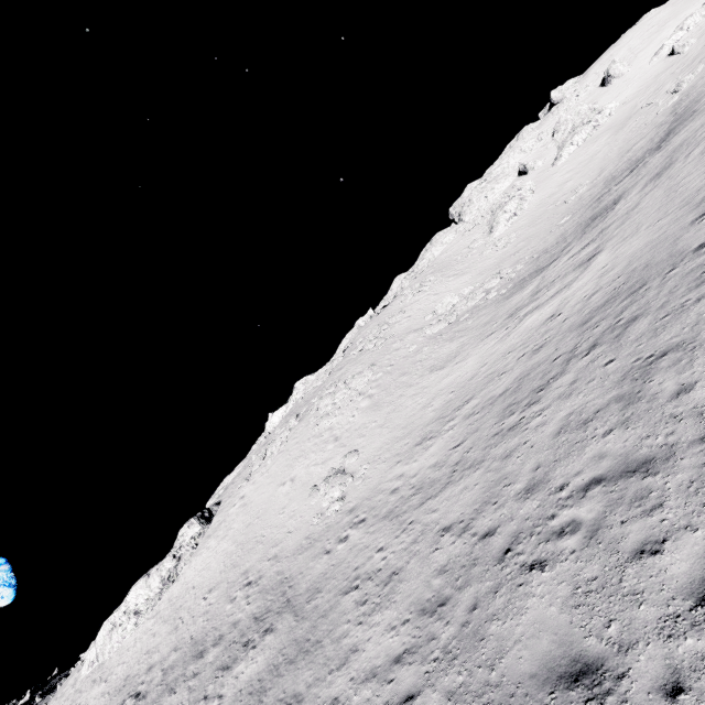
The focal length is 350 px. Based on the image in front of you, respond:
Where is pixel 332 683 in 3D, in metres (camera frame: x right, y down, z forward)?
(-0.57, 9.24, 9.84)

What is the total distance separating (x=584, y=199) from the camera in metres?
35.3

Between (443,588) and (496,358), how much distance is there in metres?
13.3

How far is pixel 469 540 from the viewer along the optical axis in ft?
33.1

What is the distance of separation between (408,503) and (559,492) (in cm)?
725

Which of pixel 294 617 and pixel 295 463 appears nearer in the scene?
pixel 294 617

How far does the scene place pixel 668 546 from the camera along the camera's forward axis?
19.3 ft

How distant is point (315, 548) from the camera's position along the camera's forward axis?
713 inches

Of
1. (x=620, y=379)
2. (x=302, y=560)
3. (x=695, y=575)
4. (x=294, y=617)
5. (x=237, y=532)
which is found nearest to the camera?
(x=695, y=575)

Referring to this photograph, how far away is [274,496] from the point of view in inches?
1104

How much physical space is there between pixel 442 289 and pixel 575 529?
37421mm

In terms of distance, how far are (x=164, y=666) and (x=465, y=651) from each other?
2055 centimetres

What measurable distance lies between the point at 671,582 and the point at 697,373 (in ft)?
16.9

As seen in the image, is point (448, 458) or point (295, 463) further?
point (295, 463)

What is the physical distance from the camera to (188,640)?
19859mm

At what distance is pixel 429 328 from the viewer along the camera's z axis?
3319 centimetres

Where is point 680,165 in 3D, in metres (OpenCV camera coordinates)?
(19.39, -11.05, 20.86)

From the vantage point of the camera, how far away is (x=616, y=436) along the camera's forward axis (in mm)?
8672

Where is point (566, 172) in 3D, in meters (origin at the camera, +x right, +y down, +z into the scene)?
(28.23, -23.73, 46.44)

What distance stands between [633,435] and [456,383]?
523 inches

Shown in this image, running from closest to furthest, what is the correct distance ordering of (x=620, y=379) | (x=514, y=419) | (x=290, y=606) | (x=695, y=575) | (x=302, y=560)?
(x=695, y=575) → (x=620, y=379) → (x=514, y=419) → (x=290, y=606) → (x=302, y=560)

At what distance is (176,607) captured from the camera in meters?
25.8

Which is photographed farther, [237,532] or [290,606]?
[237,532]
